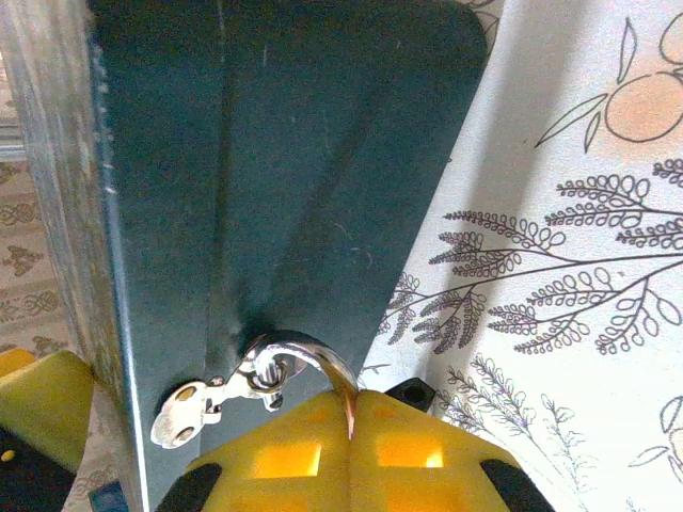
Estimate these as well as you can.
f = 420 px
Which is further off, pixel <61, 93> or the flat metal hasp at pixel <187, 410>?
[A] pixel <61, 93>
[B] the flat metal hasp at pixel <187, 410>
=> B
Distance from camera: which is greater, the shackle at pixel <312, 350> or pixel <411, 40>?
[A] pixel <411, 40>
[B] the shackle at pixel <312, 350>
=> B
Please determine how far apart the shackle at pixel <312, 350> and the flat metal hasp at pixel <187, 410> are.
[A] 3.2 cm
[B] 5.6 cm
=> A
